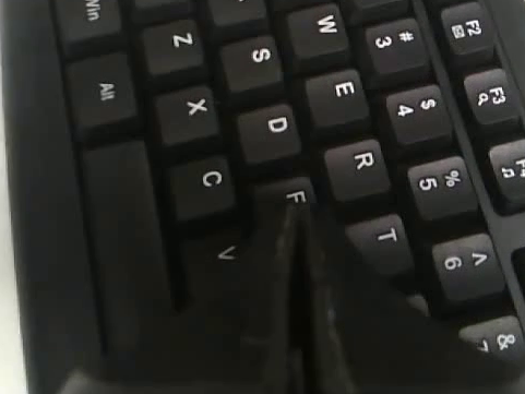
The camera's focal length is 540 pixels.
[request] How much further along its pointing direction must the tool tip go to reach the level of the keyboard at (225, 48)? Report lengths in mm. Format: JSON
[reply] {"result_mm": 38}
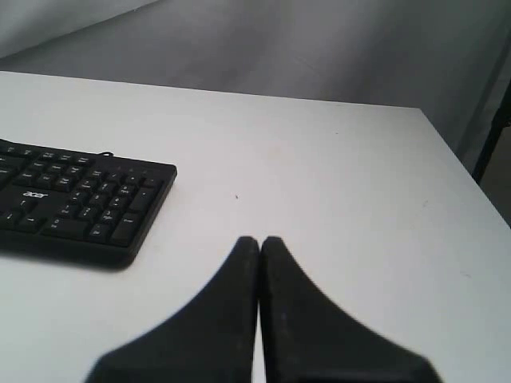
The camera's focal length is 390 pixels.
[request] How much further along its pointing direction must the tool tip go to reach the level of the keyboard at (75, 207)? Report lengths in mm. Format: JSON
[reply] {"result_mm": 231}
